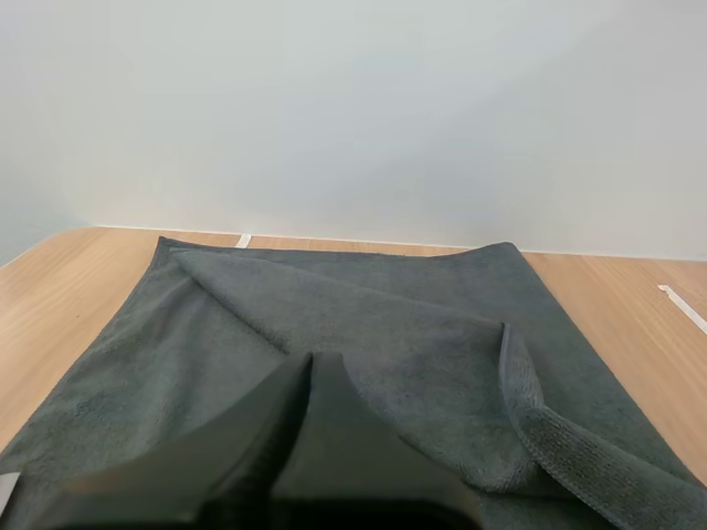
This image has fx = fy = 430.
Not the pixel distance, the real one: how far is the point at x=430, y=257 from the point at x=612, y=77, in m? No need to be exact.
0.24 m

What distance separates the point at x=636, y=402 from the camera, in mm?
300 mm

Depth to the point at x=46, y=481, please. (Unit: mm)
228 mm

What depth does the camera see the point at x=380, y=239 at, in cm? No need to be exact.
49 cm

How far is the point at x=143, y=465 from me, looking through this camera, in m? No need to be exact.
0.06 m

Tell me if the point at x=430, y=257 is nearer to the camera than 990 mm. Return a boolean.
True

